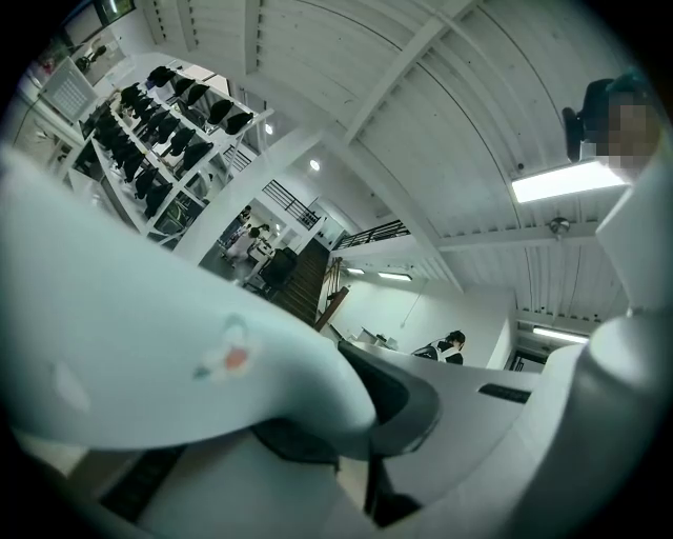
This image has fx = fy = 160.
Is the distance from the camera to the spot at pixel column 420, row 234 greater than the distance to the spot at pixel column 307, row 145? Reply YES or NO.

YES

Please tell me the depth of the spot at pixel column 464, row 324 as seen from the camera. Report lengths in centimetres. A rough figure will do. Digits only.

228

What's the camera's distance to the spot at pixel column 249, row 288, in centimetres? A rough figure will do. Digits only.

287

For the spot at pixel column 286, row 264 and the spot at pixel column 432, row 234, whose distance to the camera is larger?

spot at pixel column 286, row 264

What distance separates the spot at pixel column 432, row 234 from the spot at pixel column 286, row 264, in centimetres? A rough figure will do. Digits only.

272

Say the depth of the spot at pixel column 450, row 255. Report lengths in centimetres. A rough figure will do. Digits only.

237

